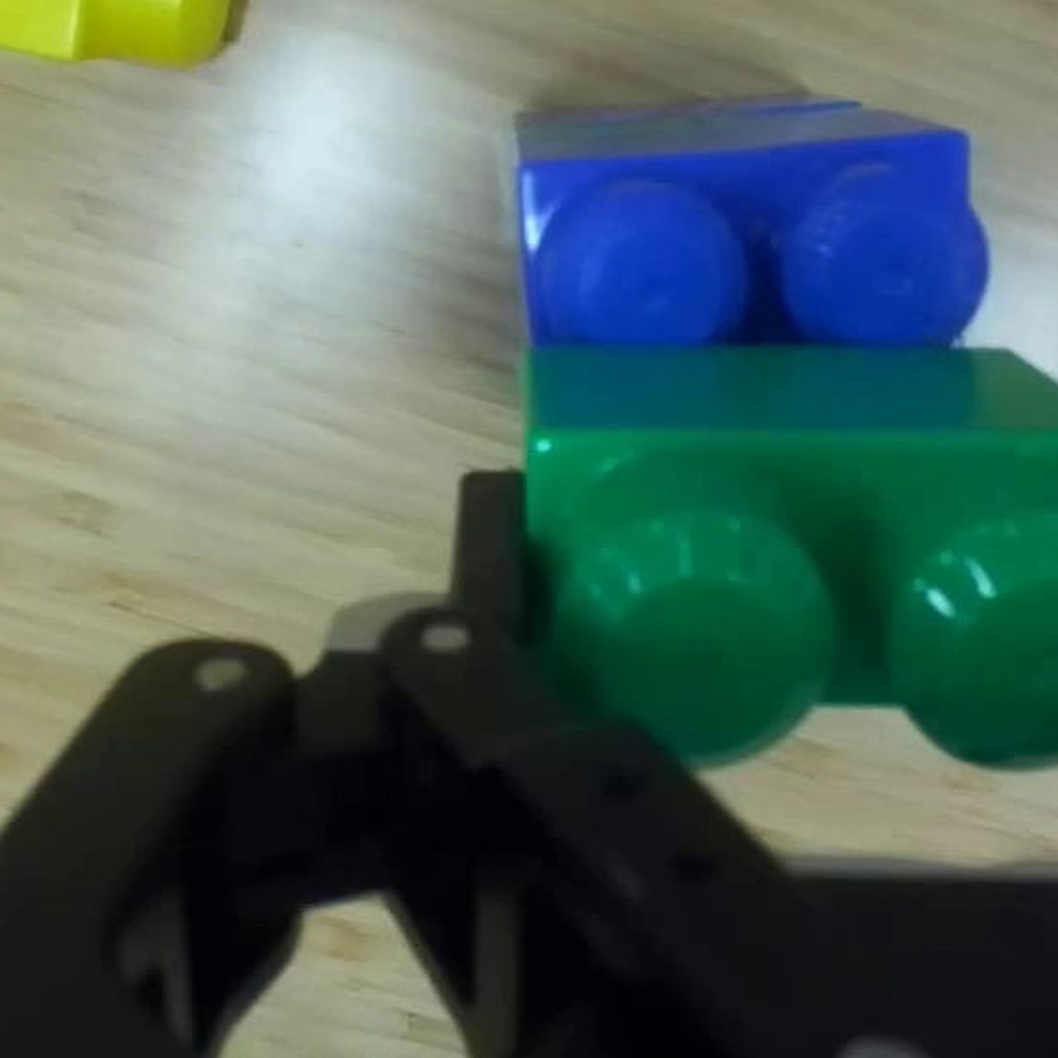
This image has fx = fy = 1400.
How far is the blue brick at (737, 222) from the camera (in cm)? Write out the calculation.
Physical size ≈ 5.8 cm
Edge pixels: (520, 222), (977, 222)
Size in the image = 977 − 520 = 457 px
Depth = focal length × physical size / size in the image = 1400 × 5.8 / 457 = 17.8 cm
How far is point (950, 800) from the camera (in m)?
0.330
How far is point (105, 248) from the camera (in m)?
0.289
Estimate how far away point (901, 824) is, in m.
0.332
